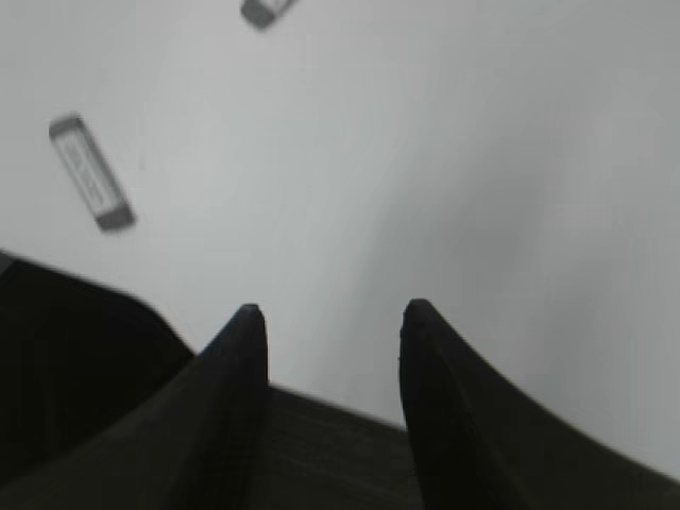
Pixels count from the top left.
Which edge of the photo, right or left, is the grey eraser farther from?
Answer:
Right.
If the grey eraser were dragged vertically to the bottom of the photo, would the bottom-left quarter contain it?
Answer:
Yes.
